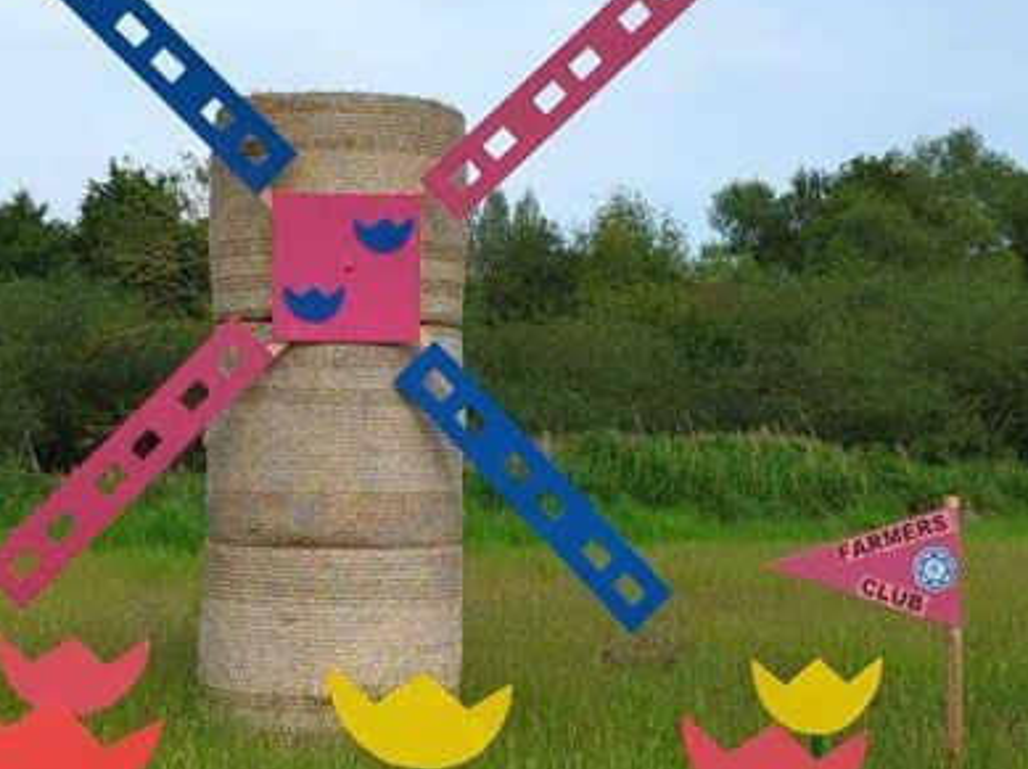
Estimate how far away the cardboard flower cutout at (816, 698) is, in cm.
561.7
